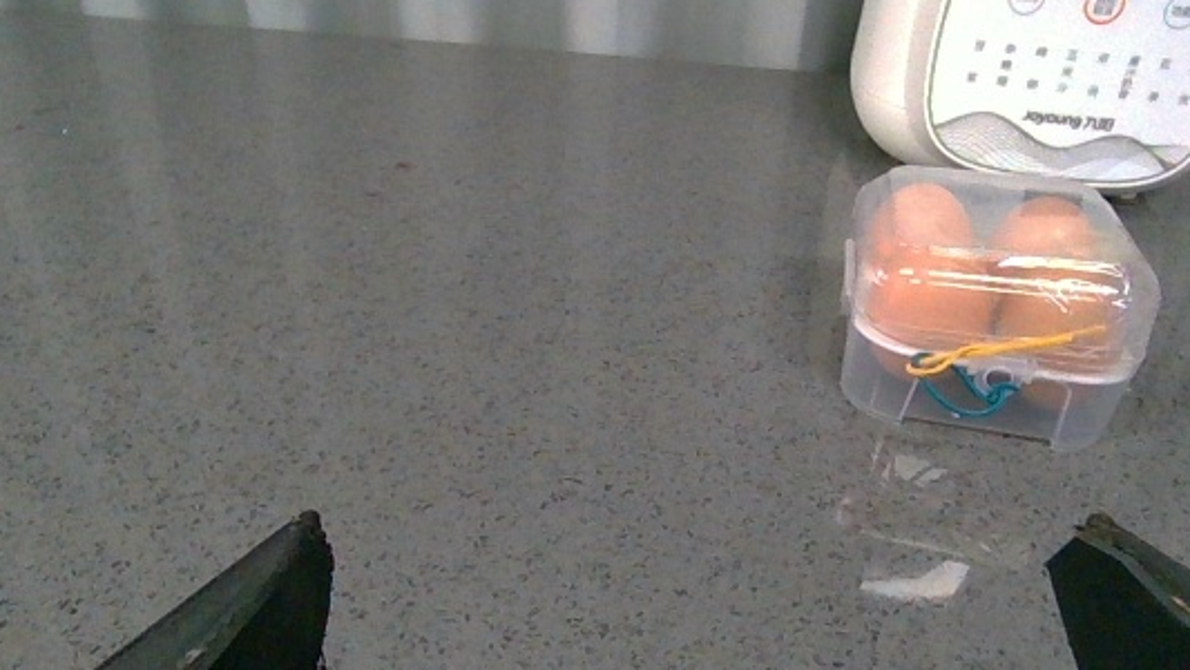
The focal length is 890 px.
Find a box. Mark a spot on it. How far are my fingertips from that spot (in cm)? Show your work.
Where the fingertips would meet: at (690, 547), depth: about 10.2 cm
Box: at (1001, 307), depth: about 30.0 cm
Ahead = object depth - fingertip depth = 30.0 - 10.2 = 19.8 cm
Right of the fingertips: about 12.2 cm
Down from the fingertips: about -3.9 cm
Total distance = sqrt(ahead^2 + right^2 + down^2) = sqrt(19.8^2 + 12.2^2 + (-3.9)^2) = 23.6 cm
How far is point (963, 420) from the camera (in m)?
0.320
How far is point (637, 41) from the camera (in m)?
0.745
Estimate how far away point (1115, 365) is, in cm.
30.0
